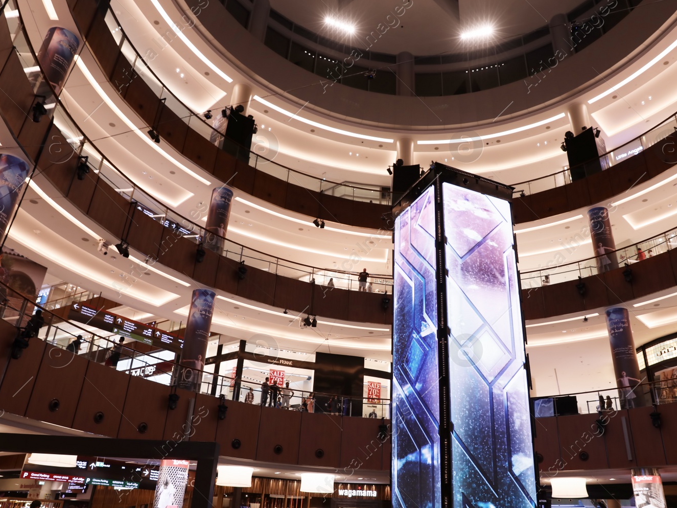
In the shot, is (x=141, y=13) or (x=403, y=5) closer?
(x=141, y=13)

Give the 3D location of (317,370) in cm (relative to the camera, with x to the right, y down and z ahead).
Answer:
(-97, 540, 2435)

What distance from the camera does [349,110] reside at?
26026 mm

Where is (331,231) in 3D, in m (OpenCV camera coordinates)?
(-0.29, -1.06, 24.43)

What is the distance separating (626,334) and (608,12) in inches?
625

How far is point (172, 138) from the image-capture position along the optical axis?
62.7 feet

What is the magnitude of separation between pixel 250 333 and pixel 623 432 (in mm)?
14846

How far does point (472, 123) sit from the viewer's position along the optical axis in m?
25.7

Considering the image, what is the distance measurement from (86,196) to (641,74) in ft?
71.9

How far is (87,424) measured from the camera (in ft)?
41.3

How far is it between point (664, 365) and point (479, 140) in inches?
525

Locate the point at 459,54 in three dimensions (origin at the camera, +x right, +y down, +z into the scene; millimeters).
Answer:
(6814, -11261, 29145)

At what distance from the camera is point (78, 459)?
18863 mm

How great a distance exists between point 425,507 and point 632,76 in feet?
78.8

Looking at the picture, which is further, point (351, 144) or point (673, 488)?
point (351, 144)

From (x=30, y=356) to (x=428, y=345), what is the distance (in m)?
10.1

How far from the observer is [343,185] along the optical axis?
23.9 metres

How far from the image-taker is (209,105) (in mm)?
25329

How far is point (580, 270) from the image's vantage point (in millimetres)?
19143

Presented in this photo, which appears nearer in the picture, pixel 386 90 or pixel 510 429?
pixel 510 429

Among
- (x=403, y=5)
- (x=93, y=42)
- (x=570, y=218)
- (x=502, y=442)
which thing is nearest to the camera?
(x=502, y=442)

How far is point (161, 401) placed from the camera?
14.7 meters

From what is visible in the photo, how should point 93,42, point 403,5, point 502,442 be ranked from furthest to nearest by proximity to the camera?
point 403,5, point 93,42, point 502,442
